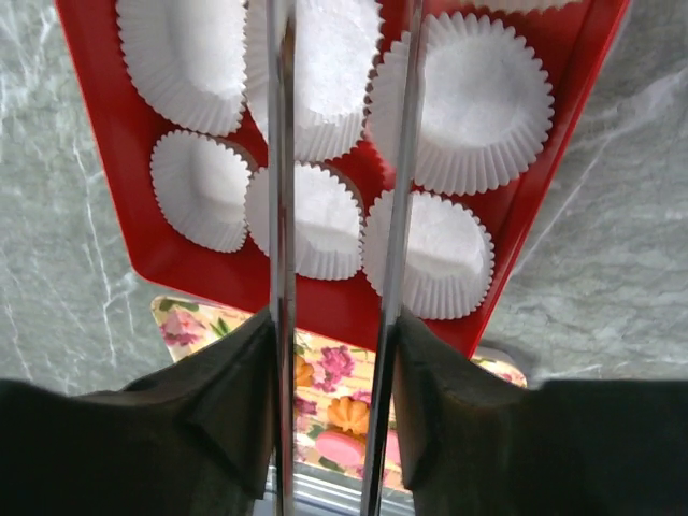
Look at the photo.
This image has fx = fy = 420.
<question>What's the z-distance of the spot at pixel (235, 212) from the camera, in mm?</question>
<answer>270 mm</answer>
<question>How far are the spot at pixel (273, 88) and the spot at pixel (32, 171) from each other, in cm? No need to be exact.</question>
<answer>24 cm</answer>
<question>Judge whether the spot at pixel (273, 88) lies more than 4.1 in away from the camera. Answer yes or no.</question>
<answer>yes</answer>
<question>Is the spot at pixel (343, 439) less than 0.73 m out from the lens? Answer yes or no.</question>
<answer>yes</answer>
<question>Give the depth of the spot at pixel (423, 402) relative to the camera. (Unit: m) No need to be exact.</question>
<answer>0.08 m</answer>
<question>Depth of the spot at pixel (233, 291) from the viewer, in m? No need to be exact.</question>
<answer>0.25 m</answer>
